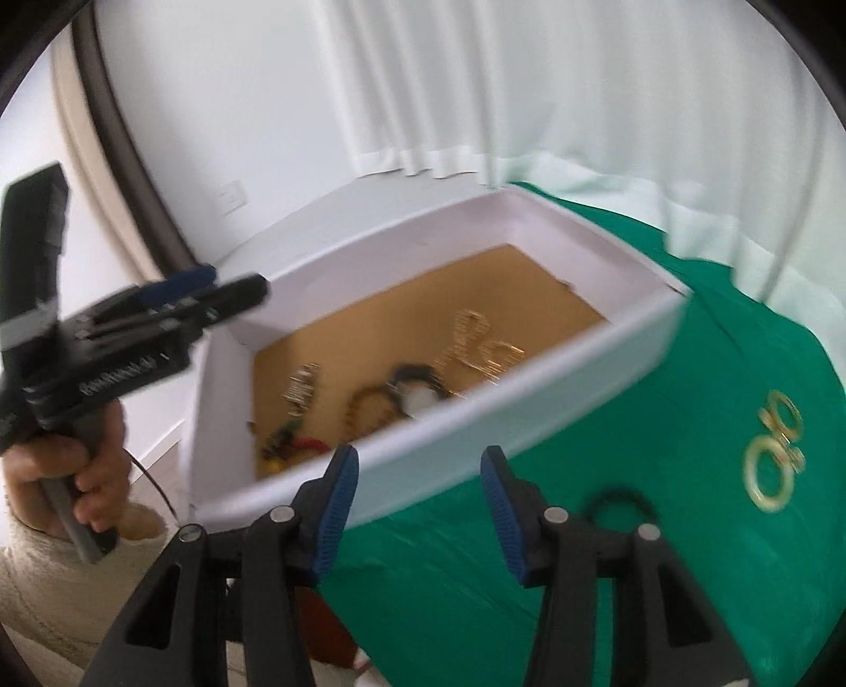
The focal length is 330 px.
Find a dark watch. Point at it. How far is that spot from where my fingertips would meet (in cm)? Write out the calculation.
Where the fingertips would meet: pixel (422, 451), depth ~ 12.9 cm
Dark watch: pixel (415, 387), depth ~ 27.5 cm
Ahead = object depth - fingertip depth = 27.5 - 12.9 = 14.6 cm
Right of the fingertips ~ -0.4 cm
Down from the fingertips ~ -1.5 cm
Distance = sqrt(ahead**2 + right**2 + down**2) = sqrt(14.6**2 + (-0.4)**2 + (-1.5)**2) = 14.7 cm
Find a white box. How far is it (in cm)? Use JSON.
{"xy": [418, 458], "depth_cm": 21.4}
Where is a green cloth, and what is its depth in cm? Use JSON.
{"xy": [421, 585], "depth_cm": 21.9}
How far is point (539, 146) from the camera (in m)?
0.563
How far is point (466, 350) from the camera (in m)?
0.374
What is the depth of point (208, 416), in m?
0.287
